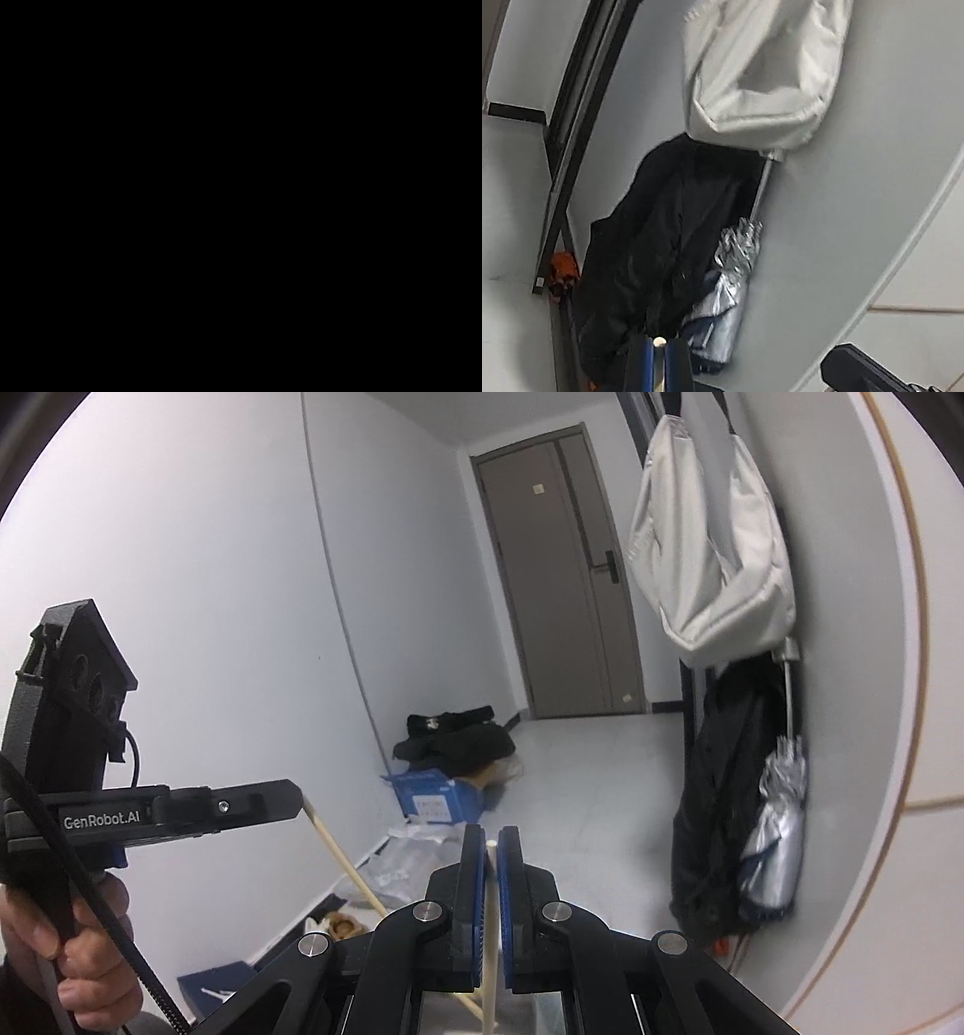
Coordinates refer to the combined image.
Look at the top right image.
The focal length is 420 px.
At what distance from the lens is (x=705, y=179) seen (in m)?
0.556

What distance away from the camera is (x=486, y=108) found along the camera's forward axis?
85.05 inches

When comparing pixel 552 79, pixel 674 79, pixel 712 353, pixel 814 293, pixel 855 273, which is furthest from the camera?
pixel 552 79

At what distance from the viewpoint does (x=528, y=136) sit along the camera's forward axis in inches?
83.88

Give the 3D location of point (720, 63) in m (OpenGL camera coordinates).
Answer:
(0.001, 0.152, -0.474)

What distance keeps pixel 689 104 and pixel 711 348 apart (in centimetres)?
32.0

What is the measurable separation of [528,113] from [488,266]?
1386 mm

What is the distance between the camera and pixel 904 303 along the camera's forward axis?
0.503 m

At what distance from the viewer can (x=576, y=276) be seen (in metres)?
1.207

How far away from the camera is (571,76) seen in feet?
6.701

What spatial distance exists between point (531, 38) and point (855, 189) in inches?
86.16

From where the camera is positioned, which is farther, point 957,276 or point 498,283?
point 498,283

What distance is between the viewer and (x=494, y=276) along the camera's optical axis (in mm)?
1143

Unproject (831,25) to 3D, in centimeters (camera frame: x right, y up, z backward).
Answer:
(14.0, 21.2, -48.7)

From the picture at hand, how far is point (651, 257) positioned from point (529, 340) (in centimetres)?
68.9

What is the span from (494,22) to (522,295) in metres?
1.636

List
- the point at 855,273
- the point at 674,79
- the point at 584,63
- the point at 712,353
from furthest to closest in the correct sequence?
1. the point at 584,63
2. the point at 674,79
3. the point at 712,353
4. the point at 855,273

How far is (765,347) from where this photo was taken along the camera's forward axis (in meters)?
0.549

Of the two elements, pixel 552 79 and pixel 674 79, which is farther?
pixel 552 79

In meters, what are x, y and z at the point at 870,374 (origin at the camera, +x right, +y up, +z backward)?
(0.067, -0.074, -0.165)

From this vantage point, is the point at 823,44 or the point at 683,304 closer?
the point at 823,44

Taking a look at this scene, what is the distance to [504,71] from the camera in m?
2.112

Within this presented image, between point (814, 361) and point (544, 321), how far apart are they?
0.879 metres
